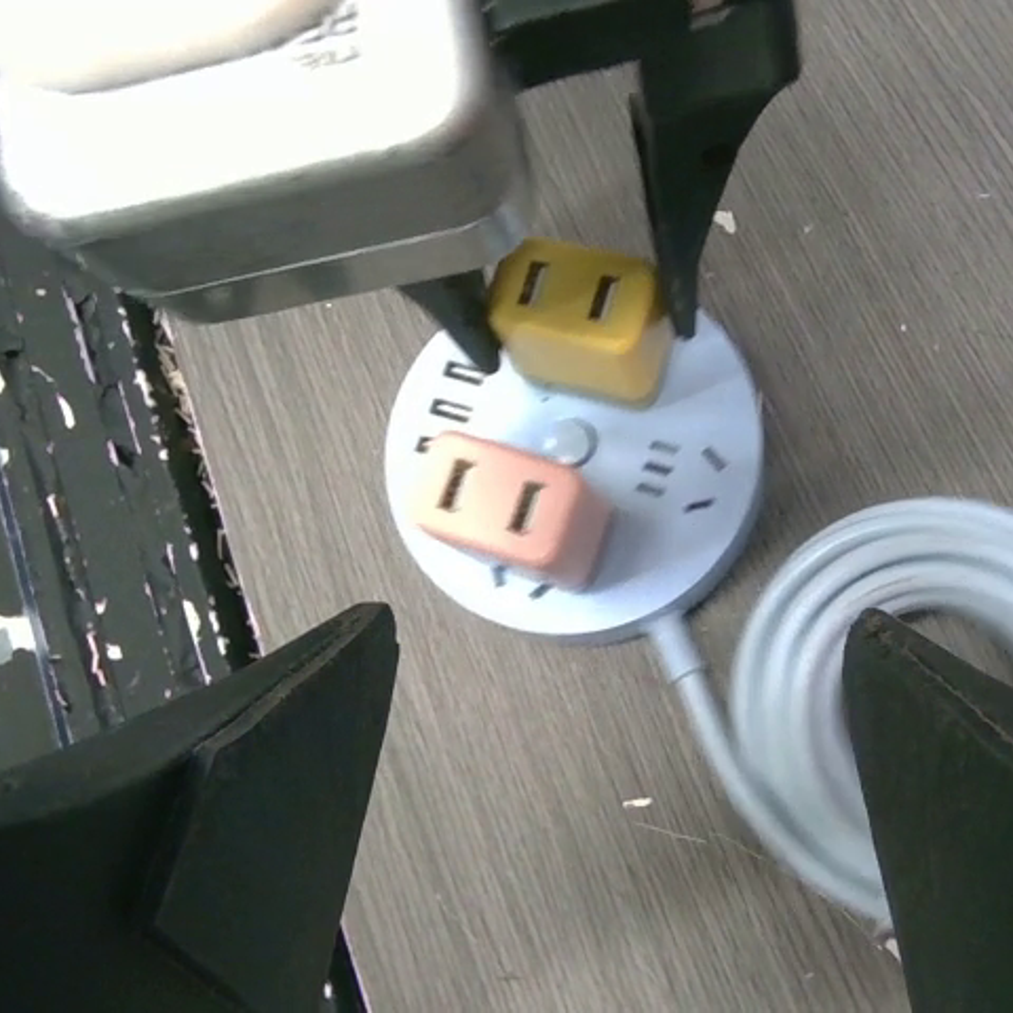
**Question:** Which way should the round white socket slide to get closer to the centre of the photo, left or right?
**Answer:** left

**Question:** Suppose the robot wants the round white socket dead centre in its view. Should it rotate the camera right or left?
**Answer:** right

